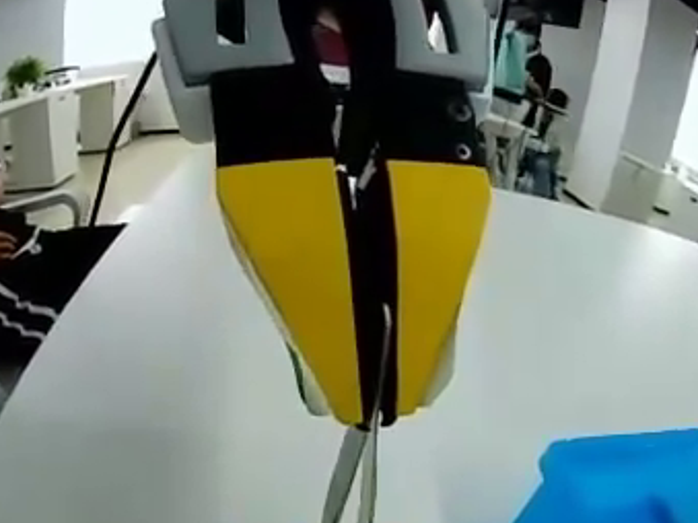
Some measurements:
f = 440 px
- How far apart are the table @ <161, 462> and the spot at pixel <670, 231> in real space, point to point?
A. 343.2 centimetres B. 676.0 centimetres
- A
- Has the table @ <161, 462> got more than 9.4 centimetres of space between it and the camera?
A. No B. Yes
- B
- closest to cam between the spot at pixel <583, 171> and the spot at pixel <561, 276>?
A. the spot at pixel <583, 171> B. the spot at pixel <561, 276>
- B
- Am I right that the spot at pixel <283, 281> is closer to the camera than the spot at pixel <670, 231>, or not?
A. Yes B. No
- A
